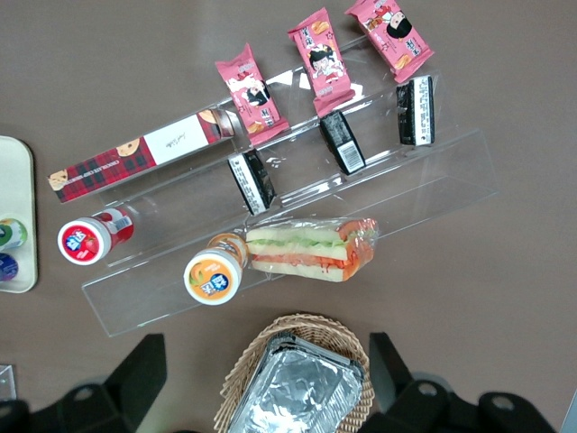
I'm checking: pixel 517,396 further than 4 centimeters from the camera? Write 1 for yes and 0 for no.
1

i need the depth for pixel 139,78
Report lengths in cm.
52.8

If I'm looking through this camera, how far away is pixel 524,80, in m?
0.507

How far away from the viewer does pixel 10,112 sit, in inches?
21.5

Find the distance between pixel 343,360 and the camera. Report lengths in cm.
53.6

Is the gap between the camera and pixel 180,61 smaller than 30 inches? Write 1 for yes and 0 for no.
1

